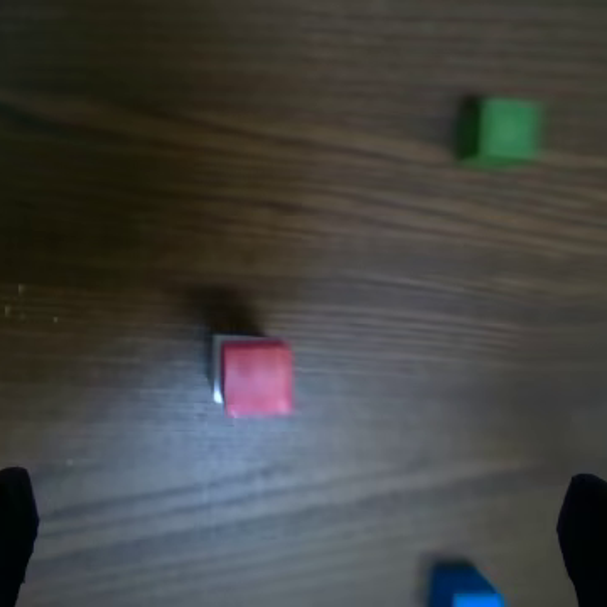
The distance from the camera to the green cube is 24.0 cm.
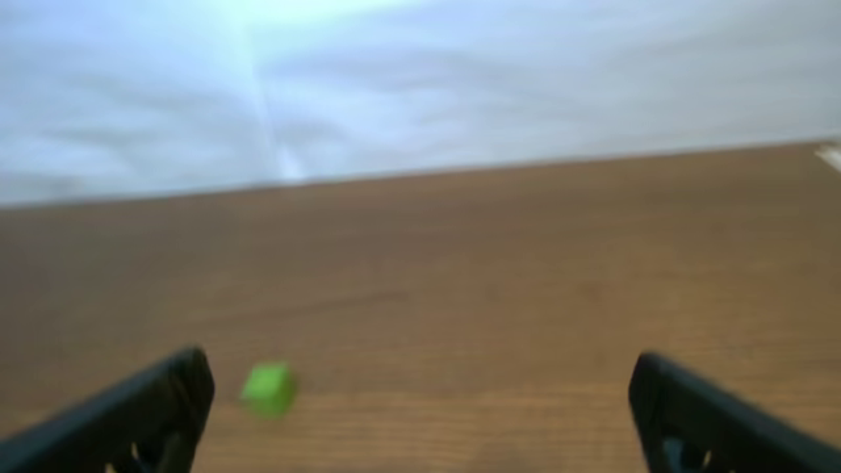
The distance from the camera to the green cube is 31.6 cm.
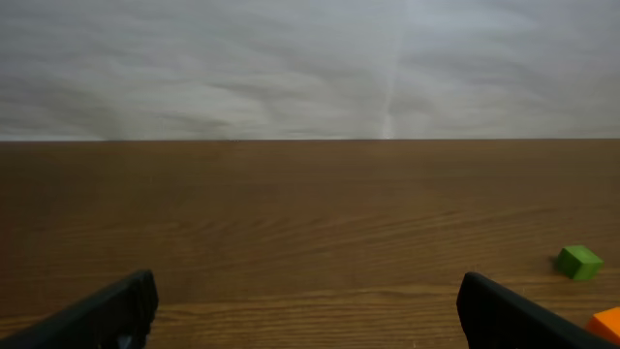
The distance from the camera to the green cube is 33.6 cm.
